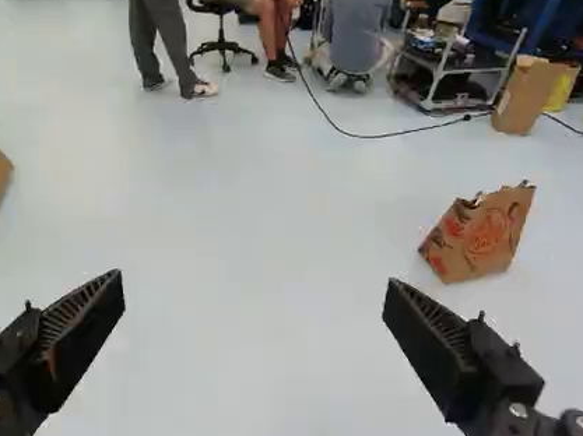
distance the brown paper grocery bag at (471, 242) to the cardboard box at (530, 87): 1.47 meters
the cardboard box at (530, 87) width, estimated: 0.24 meters
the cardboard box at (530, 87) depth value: 2.00 meters
